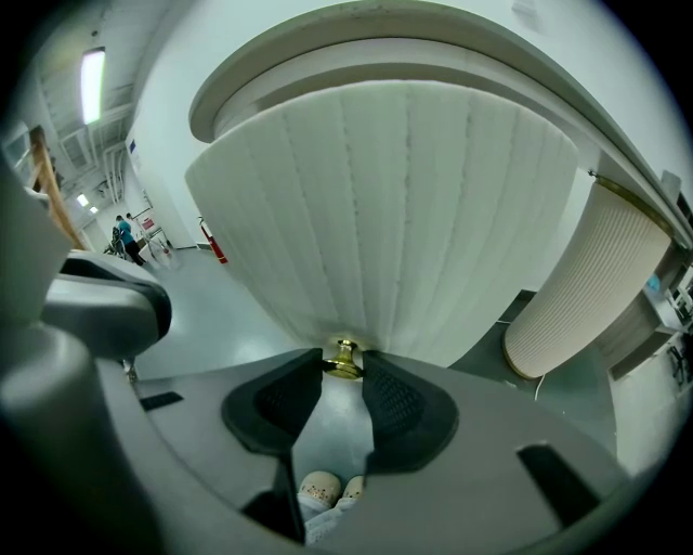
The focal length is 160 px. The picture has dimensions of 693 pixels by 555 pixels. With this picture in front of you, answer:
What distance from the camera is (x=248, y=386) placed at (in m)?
0.054

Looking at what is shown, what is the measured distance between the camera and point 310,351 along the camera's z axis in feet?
0.342

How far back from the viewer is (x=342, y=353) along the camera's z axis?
0.106 metres

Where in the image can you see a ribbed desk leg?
[574, 293]

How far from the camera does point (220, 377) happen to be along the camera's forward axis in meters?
0.053

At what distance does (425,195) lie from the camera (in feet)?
0.177

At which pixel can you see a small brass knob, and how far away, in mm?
(343, 359), 104 mm

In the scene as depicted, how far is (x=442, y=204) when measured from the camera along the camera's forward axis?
55 millimetres
